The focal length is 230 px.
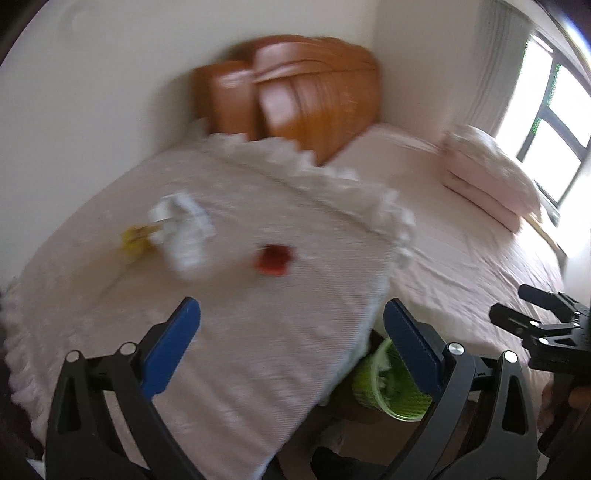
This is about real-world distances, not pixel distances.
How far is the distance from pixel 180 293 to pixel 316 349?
17.5cm

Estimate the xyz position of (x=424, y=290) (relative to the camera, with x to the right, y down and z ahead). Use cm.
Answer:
(42.7, 15.9, 63.0)

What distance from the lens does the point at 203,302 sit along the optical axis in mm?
250

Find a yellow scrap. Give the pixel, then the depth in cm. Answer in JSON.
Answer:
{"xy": [134, 240], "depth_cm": 26.1}

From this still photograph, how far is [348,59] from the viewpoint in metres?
0.84

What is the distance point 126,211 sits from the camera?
0.34m

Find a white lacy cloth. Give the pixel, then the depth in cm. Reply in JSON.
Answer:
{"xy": [259, 332], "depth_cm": 23.4}

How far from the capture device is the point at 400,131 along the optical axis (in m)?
1.44

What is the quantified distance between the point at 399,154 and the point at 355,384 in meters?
1.20

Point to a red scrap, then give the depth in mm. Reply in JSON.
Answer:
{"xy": [273, 259], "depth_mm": 264}

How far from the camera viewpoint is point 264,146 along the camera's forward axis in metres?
0.43

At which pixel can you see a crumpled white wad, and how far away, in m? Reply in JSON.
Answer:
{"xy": [185, 233], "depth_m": 0.254}

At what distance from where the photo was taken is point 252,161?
42.1 centimetres

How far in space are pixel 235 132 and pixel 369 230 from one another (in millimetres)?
433

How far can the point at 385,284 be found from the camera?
11.67 inches

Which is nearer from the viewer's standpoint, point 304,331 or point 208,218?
point 304,331

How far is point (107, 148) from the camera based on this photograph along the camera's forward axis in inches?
14.24

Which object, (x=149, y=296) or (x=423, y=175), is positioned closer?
(x=149, y=296)

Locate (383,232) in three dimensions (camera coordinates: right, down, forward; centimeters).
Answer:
(14.0, -1.4, 32.6)

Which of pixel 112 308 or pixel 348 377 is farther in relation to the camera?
pixel 348 377

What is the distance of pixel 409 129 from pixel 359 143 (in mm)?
665
